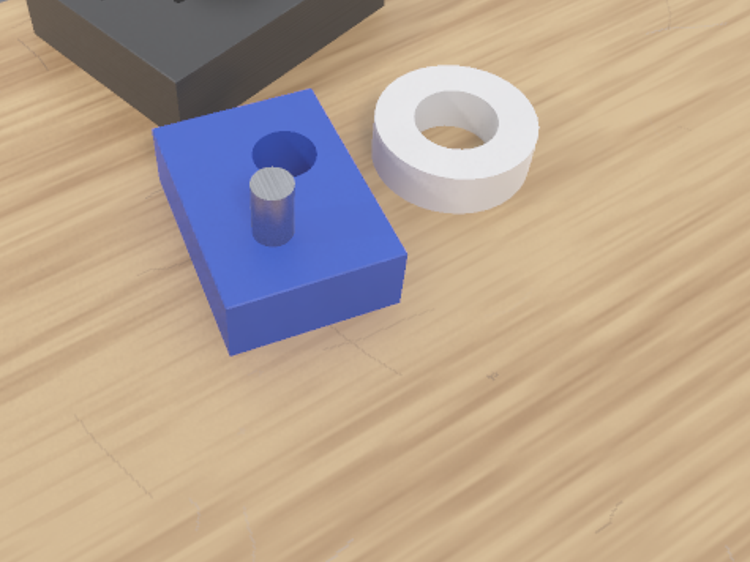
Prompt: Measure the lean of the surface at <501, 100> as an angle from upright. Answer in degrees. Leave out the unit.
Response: 89

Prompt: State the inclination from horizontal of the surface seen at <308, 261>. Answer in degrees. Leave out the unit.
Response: 0

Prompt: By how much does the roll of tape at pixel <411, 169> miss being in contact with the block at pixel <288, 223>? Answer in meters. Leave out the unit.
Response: 0.02

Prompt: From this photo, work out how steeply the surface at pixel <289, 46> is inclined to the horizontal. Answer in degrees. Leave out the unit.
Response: 90

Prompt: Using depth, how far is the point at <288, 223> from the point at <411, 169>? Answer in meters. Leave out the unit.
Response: 0.06

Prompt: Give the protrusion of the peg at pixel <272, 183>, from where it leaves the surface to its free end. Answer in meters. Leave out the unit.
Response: 0.02

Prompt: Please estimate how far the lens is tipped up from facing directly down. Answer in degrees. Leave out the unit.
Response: 37

